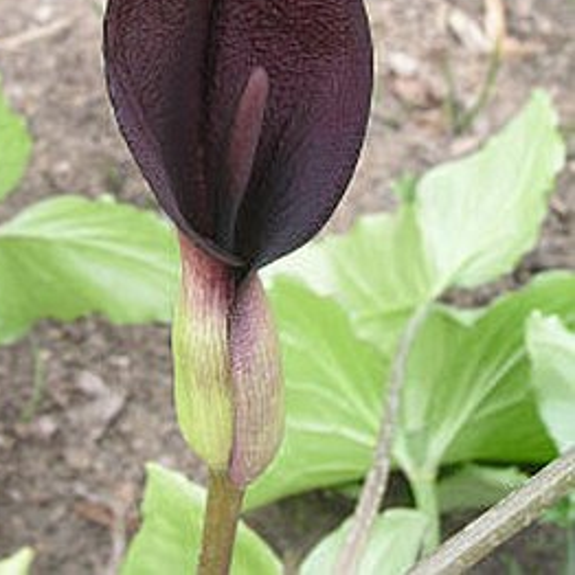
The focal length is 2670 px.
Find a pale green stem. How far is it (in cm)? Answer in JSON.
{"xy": [220, 525], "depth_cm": 67.3}
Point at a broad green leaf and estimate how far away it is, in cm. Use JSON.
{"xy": [440, 229], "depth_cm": 86.0}
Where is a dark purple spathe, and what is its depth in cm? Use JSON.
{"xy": [251, 14], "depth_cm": 61.6}
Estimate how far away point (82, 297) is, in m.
0.861
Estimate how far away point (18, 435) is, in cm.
89.7
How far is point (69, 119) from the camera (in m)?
1.011
